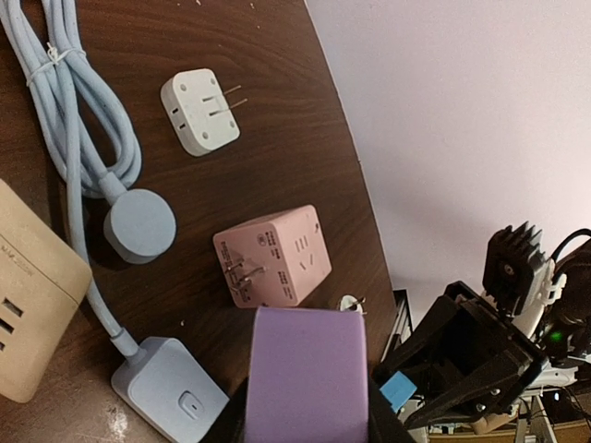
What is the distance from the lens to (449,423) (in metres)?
0.17

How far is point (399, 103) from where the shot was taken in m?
0.54

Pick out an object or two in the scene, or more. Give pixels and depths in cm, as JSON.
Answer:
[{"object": "white adapter", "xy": [199, 111], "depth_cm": 20.8}]

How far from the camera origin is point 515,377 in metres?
0.15

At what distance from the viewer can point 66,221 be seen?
13.1 centimetres

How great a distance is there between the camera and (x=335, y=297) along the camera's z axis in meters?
0.38

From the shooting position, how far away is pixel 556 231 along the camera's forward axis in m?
0.47

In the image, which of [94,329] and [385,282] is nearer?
[94,329]

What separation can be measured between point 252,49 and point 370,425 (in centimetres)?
36.4

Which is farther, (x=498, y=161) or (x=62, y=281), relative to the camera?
(x=498, y=161)

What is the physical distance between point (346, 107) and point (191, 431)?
58.8 centimetres

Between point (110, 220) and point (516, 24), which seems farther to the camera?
point (516, 24)

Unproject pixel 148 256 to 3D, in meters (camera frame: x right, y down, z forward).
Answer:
(-0.075, 0.012, 0.137)

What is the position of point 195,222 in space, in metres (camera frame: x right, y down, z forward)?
(-0.077, -0.006, 0.212)

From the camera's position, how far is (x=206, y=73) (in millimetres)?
218

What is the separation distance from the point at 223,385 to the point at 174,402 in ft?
0.23

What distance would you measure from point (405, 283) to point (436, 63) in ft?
1.50

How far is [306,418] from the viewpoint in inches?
2.63
